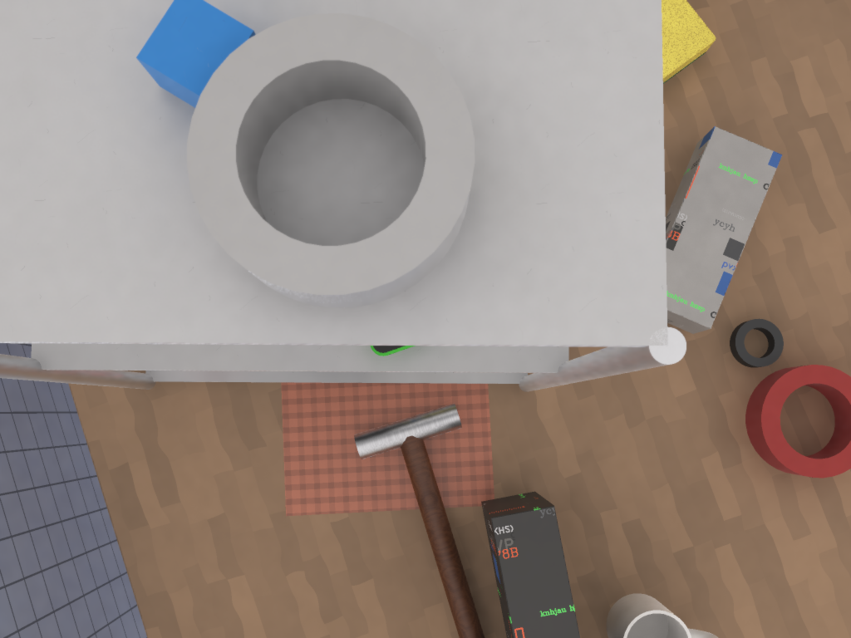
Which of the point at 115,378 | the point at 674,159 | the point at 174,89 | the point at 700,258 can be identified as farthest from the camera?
the point at 674,159

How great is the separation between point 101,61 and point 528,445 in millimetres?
678

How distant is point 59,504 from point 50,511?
0.121ft

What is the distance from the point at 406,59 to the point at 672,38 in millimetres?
709

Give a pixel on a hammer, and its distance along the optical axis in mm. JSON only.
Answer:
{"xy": [430, 501], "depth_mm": 978}

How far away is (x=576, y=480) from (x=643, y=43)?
25.42 inches

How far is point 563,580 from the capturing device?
2.773ft

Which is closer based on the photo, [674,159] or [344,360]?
[344,360]

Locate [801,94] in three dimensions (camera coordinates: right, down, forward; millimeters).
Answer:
(412, -246, 1046)

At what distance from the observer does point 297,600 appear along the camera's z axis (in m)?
0.994

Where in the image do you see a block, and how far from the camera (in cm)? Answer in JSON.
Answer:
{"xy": [190, 47], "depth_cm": 39.8}

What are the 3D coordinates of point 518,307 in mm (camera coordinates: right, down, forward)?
(41, -5, 423)

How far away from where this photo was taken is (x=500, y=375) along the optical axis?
1007 mm

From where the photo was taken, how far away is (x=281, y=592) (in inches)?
39.17

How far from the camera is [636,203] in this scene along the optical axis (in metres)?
0.428

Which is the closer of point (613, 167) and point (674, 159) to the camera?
point (613, 167)

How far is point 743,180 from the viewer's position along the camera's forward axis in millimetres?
970

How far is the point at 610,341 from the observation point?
42.2 centimetres

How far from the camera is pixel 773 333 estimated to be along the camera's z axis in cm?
100.1
